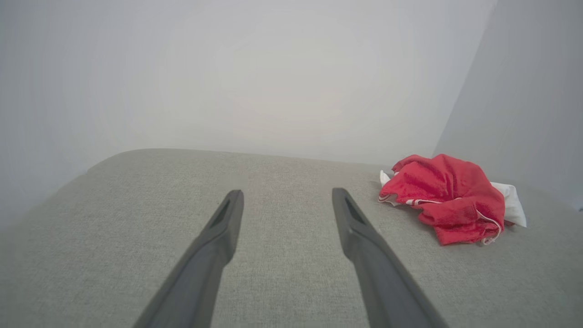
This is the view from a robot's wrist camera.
Depth reading at point (266, 156)?
Answer:
Maybe 49.2 centimeters.
Tell me if point (321, 160) is farther away than point (250, 191).
Answer:
Yes
Range to point (391, 240)?
Answer:
The depth is 29.4 centimeters.
How much distance separates the camera from point (433, 276)?
Answer:
25.5 centimeters or so.
please estimate depth for point (243, 146)
Answer:
About 71.8 centimeters.
